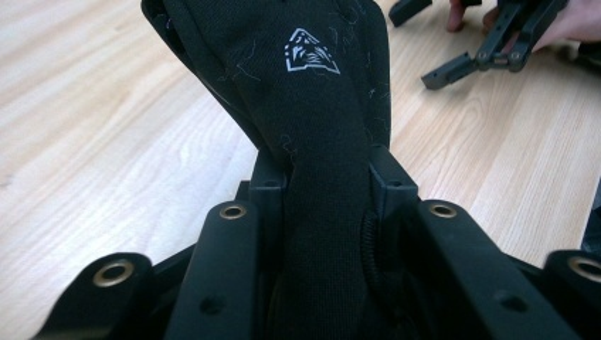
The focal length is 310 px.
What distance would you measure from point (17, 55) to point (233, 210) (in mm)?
302

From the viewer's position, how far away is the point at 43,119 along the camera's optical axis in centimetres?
23.3

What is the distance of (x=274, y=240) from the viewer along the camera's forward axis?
86mm

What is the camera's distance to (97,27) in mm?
278

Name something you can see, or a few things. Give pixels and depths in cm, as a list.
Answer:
- black glove (318, 142): 8.6 cm
- small white logo (311, 54): 9.2 cm

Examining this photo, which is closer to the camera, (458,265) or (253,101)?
(458,265)

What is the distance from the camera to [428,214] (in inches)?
2.93

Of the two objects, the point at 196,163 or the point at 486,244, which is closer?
the point at 486,244

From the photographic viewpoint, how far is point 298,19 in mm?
95

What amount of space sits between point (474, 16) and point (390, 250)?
0.364 meters

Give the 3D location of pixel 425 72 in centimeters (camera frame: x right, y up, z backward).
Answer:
(12.1, 9.4, -29.6)

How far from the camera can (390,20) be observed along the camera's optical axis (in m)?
0.322

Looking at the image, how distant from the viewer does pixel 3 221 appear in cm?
19.9

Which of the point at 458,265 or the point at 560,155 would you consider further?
the point at 560,155

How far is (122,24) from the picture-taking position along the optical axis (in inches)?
11.12

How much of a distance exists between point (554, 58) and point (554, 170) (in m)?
0.147

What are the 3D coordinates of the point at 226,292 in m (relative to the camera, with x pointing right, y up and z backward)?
(-0.013, -0.021, -0.053)

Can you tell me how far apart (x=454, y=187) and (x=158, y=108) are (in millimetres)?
246
